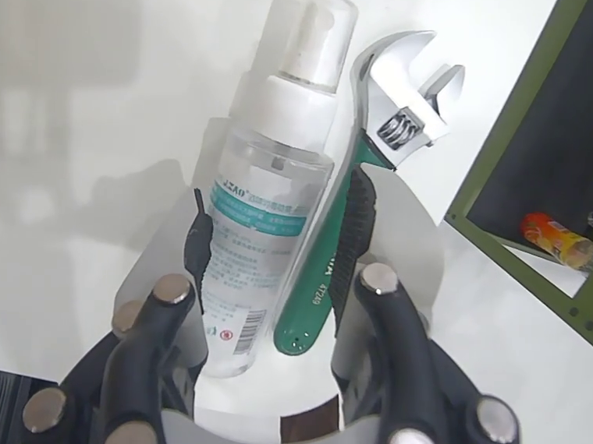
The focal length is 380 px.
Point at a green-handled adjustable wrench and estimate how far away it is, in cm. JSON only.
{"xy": [396, 117], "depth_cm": 14.2}
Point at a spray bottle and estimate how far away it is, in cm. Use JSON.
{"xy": [275, 170], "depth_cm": 11.5}
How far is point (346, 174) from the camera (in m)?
0.155
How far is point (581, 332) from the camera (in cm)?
43.1
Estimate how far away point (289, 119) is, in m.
0.112
